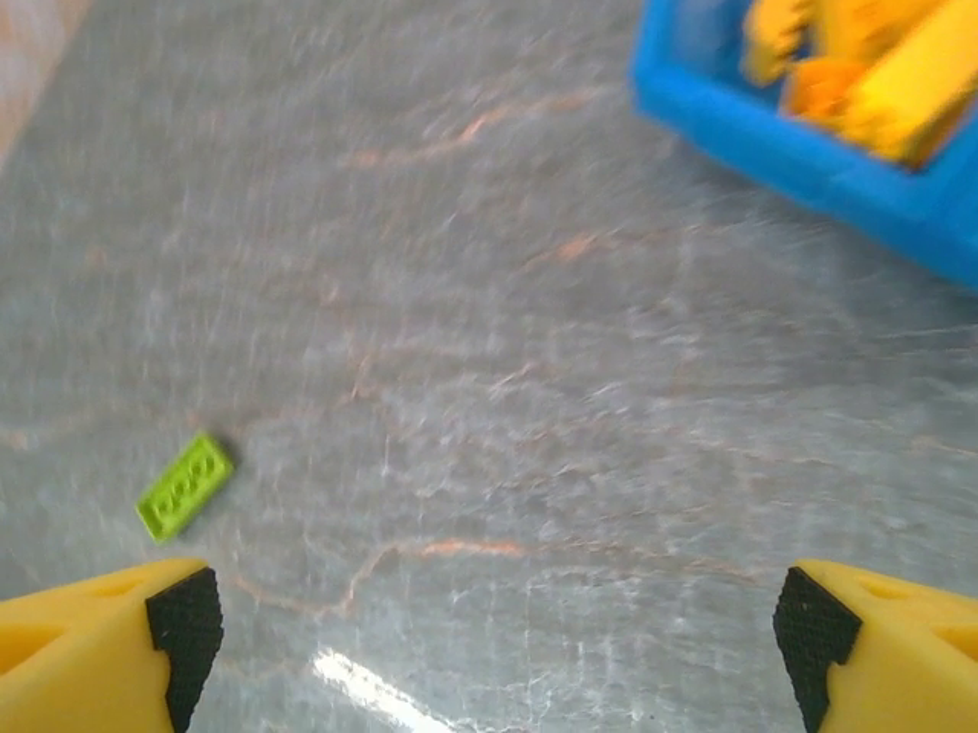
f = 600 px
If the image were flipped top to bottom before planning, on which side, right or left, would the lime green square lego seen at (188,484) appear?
left

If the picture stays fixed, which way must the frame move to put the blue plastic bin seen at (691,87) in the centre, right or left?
right

